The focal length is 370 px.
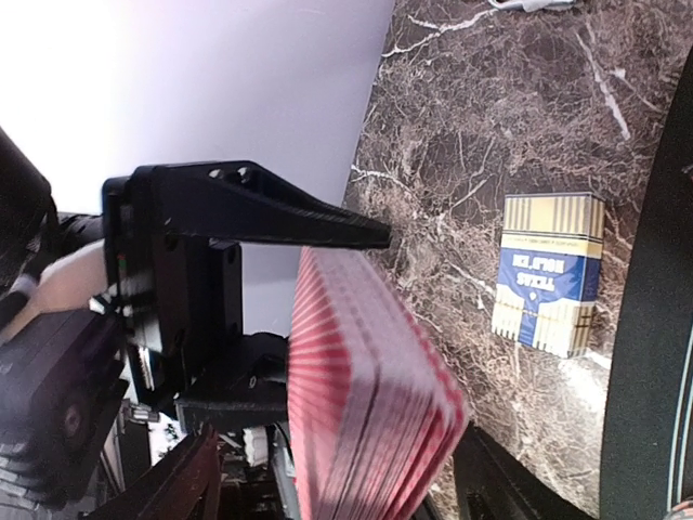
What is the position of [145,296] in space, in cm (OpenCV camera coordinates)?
(-6.8, 1.3, 11.9)

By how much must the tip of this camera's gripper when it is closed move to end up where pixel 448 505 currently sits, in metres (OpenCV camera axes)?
(0.096, 0.158, 0.168)

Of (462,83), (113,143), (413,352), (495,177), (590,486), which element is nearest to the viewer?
(413,352)

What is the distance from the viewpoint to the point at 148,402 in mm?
139

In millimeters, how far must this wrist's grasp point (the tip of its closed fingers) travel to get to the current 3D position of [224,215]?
78

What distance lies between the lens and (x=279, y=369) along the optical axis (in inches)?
6.53

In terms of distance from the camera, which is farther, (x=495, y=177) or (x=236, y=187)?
(x=495, y=177)

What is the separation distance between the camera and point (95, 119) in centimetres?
41.7

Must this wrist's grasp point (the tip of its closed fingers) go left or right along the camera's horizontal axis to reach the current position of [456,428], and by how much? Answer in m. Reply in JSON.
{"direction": "right", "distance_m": 0.020}

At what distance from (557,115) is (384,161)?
23.7 cm

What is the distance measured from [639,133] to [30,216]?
0.305 m

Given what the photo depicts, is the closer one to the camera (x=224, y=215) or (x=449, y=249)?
(x=224, y=215)

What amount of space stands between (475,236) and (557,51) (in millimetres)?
153

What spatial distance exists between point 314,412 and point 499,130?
25.1 cm

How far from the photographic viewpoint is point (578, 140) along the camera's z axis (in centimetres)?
18.6

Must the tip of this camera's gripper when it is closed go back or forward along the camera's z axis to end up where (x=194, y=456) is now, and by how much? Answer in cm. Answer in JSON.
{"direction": "back", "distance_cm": 2.0}

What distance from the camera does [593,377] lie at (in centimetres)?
16.8

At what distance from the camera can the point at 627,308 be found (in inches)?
5.97

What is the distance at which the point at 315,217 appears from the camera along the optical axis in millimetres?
117

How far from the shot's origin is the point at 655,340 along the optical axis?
134mm

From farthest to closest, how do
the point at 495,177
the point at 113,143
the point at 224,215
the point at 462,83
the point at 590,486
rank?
the point at 113,143, the point at 462,83, the point at 495,177, the point at 590,486, the point at 224,215

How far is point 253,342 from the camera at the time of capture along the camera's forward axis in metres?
0.181

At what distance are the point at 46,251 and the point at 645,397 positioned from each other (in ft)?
0.986

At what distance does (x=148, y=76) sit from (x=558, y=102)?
0.472 metres

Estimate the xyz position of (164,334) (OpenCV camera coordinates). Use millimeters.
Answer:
(-63, 27, 124)

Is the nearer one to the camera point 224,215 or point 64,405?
point 64,405

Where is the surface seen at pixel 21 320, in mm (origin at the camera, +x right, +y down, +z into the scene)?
(-85, 16, 74)
